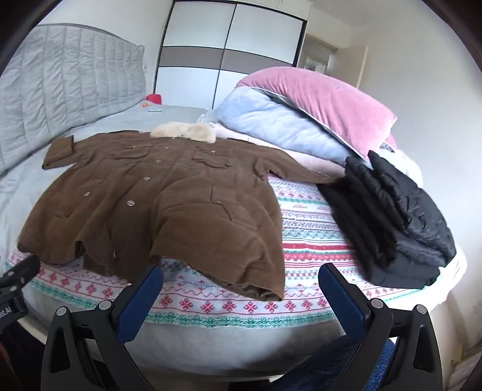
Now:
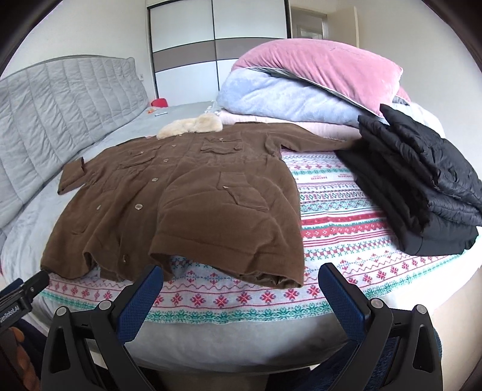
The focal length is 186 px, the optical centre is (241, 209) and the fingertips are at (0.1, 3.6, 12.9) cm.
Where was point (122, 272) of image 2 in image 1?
[112, 268]
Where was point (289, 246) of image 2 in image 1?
[274, 265]
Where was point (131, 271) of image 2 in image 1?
[120, 267]
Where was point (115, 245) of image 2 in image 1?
[106, 238]
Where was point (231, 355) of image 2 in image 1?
[214, 358]
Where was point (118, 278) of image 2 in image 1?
[106, 272]
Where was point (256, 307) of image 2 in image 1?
[240, 315]
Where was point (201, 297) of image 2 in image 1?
[190, 301]
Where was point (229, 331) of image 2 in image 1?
[214, 335]
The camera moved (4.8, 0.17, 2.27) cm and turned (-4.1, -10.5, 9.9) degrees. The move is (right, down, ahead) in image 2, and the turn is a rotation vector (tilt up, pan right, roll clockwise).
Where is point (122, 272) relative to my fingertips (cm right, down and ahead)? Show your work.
Same point in image 1: (112, 268)
Lens distortion: noticeable, but triangulation still works here
Without the rotation = (112, 268) rotated by (4.1, 10.5, -9.9) degrees = (168, 265)
Disparity in x = 168 - 122 = 46 px
Pixels from centre = 168 - 241 = -73 px
Depth = (focal length * move right - pixels from centre * move ahead) / disparity = (186 * 4.8 - (-73) * 2.27) / 46 = (892.8 - (-165.71)) / 46 = 1058.51 / 46 = 23.0 cm
Right of the camera: about -18.3 cm
Down from the camera: about 9.7 cm
Offset = (right, down, depth) - fingertips = (-18.3, 9.7, 23.0) - (0.1, 3.6, 12.9) = (-18.4, 6.1, 10.1) cm
Between the fingers? no
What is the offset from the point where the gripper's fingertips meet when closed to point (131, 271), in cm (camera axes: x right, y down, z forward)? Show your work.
Same point in image 1: (120, 267)
Lens distortion: noticeable, but triangulation still works here
Without the rotation = (120, 267) rotated by (4.1, 10.5, -9.9) degrees = (175, 263)
Disparity in x = 175 - 131 = 44 px
Pixels from centre = 175 - 241 = -66 px
Depth = (focal length * move right - pixels from centre * move ahead) / disparity = (186 * 4.8 - (-66) * 2.27) / 44 = (892.8 - (-149.82)) / 44 = 1042.62 / 44 = 23.7 cm
Right of the camera: about -16.8 cm
Down from the camera: about 9.4 cm
Offset = (right, down, depth) - fingertips = (-16.8, 9.4, 23.7) - (0.1, 3.6, 12.9) = (-16.9, 5.8, 10.8) cm
Between the fingers? no
